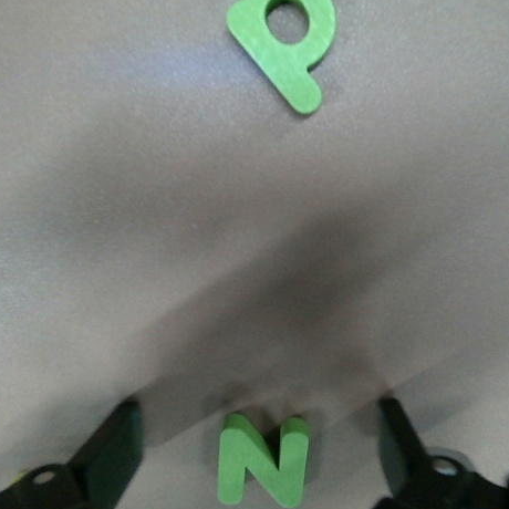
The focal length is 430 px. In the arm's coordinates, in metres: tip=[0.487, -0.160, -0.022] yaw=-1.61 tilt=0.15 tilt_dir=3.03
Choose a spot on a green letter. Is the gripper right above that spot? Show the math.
Green letter: at (243, 447)
Spot straight below the gripper: (261, 408)
Error right in the picture: about -0.004 m
Error up in the picture: about 0.004 m
Picture right, in the arm's axes = (cos(yaw), sin(yaw)) = (cos(-1.61), sin(-1.61)) = (-0.039, -0.999)
Picture up, in the arm's axes = (-sin(yaw), cos(yaw)) = (0.999, -0.039)
Move = error right * picture right + error up * picture up = -0.004 * (-0.039, -0.999) + 0.004 * (0.999, -0.039) = (0.004, 0.004) m
New position = tip + move = (0.487, -0.160) + (0.004, 0.004) = (0.491, -0.156) m
Distance to move = sqrt(0.004^2 + 0.004^2) = 0.006 m
Lined up (within 0.02 m)? 0.006 < 0.02, so yes
